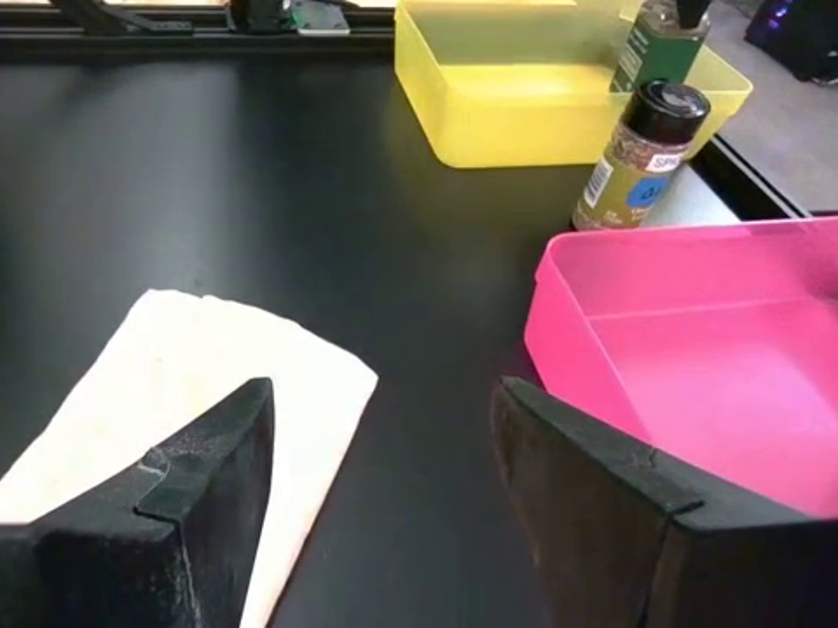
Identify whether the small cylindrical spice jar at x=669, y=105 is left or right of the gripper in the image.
right
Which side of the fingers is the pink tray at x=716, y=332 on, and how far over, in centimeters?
22.6 right
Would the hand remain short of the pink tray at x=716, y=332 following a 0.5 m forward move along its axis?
No.
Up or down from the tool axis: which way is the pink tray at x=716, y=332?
down
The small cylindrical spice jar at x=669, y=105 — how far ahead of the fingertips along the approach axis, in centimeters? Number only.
25.7
